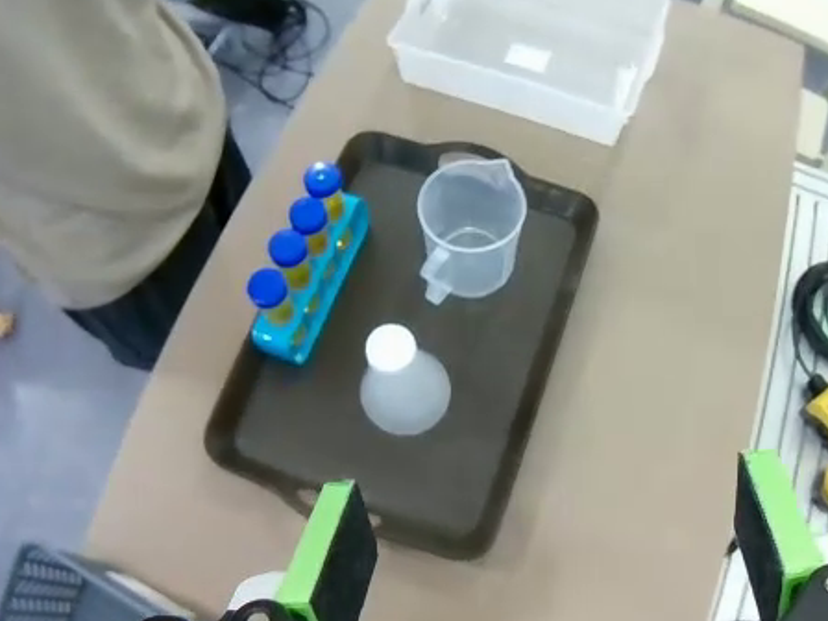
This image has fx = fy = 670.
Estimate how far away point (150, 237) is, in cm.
69.3
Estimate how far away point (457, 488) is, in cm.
60.2
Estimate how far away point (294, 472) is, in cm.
60.1
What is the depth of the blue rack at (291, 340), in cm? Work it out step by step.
Real span ≈ 17.4 cm
Edges: (273, 356), (352, 197)
Span in the image = √((352 − 273)² + (356 − 197)²) = 178 px
Depth = focal length × real span ÷ span in the image = 670 × 17.4 ÷ 178 = 65.5 cm
